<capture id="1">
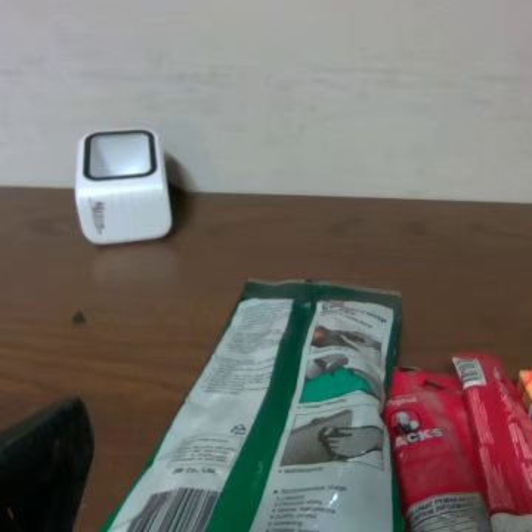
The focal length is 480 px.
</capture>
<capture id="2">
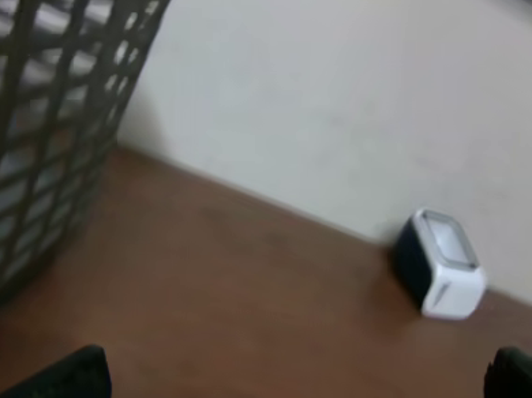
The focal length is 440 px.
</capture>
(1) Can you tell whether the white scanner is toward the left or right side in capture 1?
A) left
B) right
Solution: A)
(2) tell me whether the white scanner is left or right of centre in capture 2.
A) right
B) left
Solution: A)
